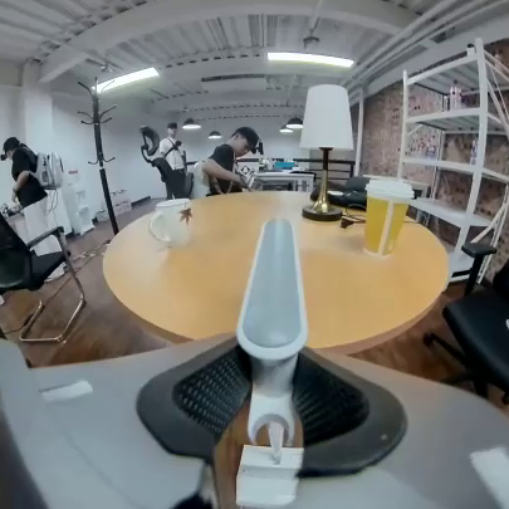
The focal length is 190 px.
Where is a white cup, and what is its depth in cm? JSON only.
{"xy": [169, 226], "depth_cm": 33.3}
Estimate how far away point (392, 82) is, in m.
2.195
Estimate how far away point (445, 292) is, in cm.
128.1
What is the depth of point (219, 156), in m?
1.157
